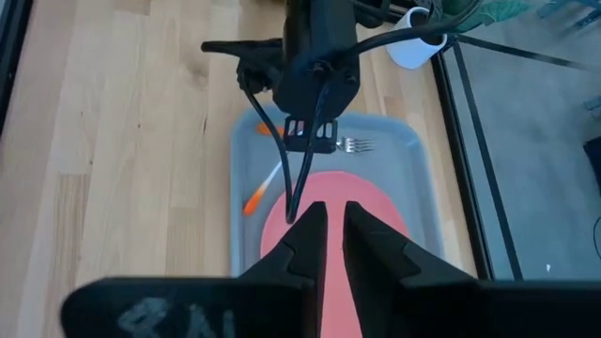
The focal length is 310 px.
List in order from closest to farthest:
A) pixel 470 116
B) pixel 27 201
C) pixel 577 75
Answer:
pixel 27 201
pixel 470 116
pixel 577 75

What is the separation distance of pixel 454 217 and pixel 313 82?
0.470 m

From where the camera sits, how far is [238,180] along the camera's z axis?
0.426 metres

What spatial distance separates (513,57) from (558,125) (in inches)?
23.97

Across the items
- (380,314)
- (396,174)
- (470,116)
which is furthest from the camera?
(470,116)

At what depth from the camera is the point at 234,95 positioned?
19.05 inches

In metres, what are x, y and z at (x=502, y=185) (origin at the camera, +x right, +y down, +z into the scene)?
(1.281, 0.092, 1.870)

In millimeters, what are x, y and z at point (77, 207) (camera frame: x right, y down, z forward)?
(-268, 46, 368)

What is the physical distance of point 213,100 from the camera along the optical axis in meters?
0.469

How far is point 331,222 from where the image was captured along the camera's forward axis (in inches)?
18.58

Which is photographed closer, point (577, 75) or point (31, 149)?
point (31, 149)

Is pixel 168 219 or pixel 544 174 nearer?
pixel 168 219

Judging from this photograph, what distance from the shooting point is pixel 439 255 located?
1.694 ft

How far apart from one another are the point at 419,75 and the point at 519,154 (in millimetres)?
1837

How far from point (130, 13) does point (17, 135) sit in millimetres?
238

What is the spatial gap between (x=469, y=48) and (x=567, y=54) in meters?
1.182

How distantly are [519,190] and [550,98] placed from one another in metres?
0.964

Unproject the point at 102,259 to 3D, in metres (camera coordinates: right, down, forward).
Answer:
(-0.233, 0.107, 0.362)

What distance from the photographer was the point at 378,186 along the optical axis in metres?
0.529

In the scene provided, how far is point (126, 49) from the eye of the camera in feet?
1.463

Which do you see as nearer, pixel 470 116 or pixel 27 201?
pixel 27 201

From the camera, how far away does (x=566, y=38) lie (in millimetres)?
2667

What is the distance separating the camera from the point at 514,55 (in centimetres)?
232.6
